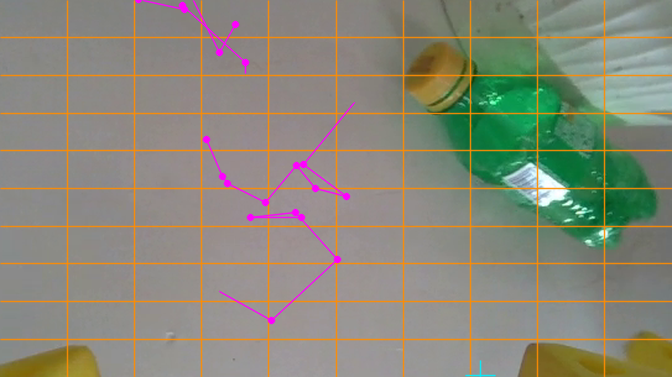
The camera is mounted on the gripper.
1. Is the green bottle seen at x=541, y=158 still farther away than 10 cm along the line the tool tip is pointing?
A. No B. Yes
B
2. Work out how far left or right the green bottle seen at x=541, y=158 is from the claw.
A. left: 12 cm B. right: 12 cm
B
